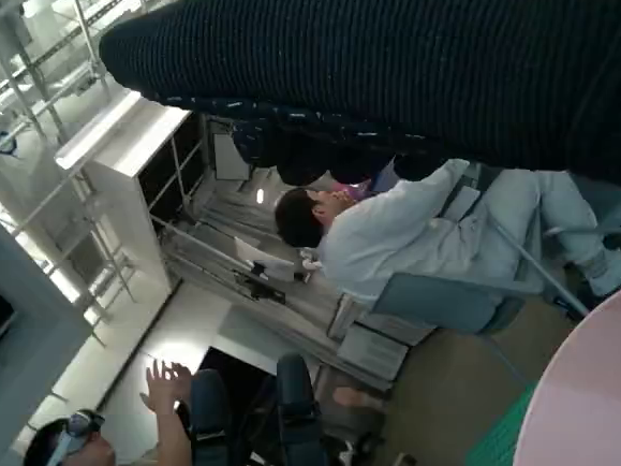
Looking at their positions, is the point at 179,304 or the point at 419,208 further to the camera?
the point at 179,304

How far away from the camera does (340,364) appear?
4.134m

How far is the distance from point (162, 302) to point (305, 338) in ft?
4.972

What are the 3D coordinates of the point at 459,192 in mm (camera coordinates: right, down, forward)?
(490, -133, 1427)

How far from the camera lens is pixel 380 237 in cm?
133.1

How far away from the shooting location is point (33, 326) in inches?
119.16

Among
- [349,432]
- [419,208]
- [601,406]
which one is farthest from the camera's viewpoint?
[349,432]

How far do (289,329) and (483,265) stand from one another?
316.5cm

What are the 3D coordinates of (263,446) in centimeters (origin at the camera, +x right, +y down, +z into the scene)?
(-27.0, 121.5, 247.6)

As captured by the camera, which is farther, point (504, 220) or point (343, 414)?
point (343, 414)

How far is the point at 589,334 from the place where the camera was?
26.5cm

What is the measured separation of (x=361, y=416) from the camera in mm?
3884

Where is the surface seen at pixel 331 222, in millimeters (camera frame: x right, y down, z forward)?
(75, -36, 1520)

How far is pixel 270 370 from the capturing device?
4221 mm

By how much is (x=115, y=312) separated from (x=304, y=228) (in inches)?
137.94

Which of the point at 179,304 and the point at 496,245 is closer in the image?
the point at 496,245

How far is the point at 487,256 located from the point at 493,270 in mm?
45

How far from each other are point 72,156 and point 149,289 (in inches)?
85.36

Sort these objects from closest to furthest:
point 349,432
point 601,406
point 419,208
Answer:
point 601,406
point 419,208
point 349,432

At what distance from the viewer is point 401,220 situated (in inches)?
51.02

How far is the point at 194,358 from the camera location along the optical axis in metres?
4.218

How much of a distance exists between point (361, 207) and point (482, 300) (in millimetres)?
453

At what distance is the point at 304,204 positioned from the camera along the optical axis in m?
1.524
